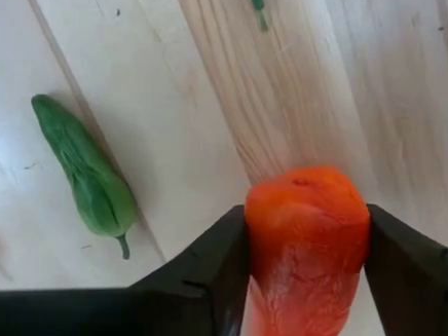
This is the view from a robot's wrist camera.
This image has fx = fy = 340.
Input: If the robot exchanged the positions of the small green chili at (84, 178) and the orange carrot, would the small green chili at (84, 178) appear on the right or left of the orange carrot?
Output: right
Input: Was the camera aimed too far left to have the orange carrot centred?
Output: yes
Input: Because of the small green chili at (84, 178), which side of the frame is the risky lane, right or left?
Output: left
